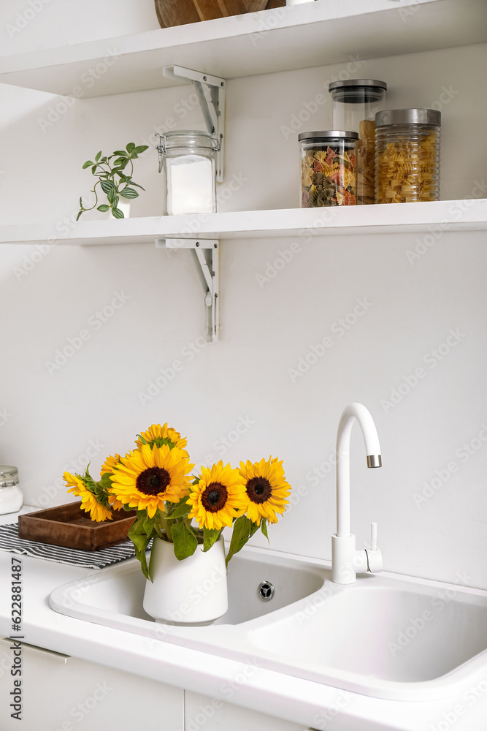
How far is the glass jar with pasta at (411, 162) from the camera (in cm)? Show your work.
Edges: (407, 108), (407, 202)
Actual size: about 15.2 cm
Size in pixels = 202 - 108 = 94 px
Focal length: about 760 px
Distance from the camera = focal length * actual size / size in pixels = 760 * 15.2 / 94 = 122.9 cm
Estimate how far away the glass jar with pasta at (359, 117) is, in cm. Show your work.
Edges: (357, 79), (357, 204)
Actual size: about 22.0 cm
Size in pixels = 204 - 79 = 125 px
Distance from the camera = focal length * actual size / size in pixels = 760 * 22.0 / 125 = 133.8 cm
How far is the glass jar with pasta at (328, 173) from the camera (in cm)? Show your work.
Edges: (328, 130), (328, 206)
Actual size: about 12.6 cm
Size in pixels = 206 - 130 = 76 px
Distance from the camera = focal length * actual size / size in pixels = 760 * 12.6 / 76 = 126.0 cm
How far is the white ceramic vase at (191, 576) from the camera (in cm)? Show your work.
Edges: (172, 543), (172, 623)
Actual size: about 13.5 cm
Size in pixels = 623 - 543 = 80 px
Distance from the camera = focal length * actual size / size in pixels = 760 * 13.5 / 80 = 128.2 cm
